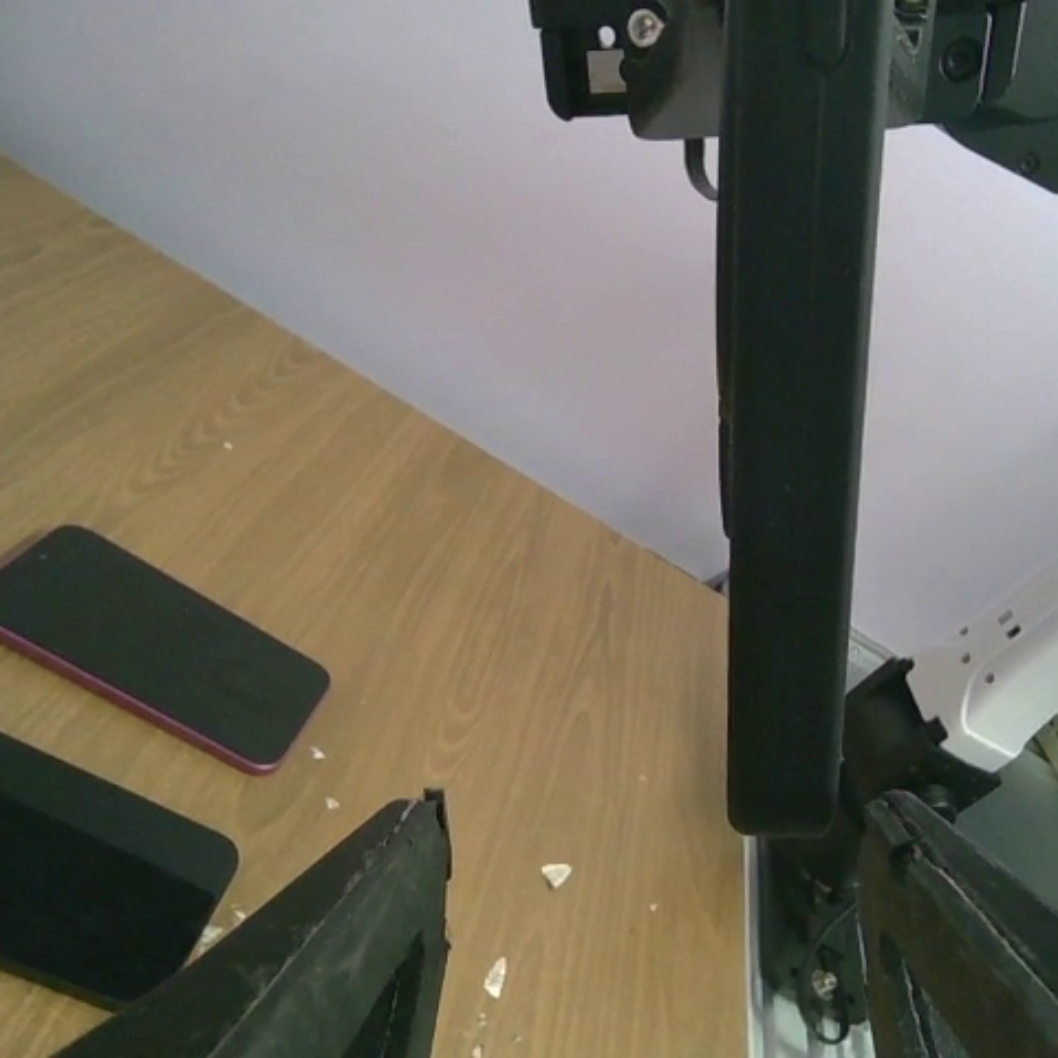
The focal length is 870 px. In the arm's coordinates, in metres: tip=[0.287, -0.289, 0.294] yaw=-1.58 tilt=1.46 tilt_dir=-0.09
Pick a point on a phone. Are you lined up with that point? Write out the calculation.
Phone: at (78, 605)
Where the gripper would land if it went straight down: (651, 848)
Gap right in the picture ≈ -0.130 m
Gap up in the picture ≈ 0.242 m
Picture right, in the arm's axes = (cos(yaw), sin(yaw)) = (cos(-1.58), sin(-1.58)) = (-0.009, -1.000)
Picture up, in the arm's axes = (-sin(yaw), cos(yaw)) = (1.000, -0.009)
Move = gap right · picture right + gap up · picture up = -0.130 · (-0.009, -1.000) + 0.242 · (1.000, -0.009) = (0.243, 0.128) m
Goal = tip + move = (0.287, -0.289) + (0.243, 0.128) = (0.530, -0.161) m
Distance to move = √(0.243² + 0.128²) = 0.275 m
Lined up (within 0.02 m)? 0.275 ≥ 0.02, so no
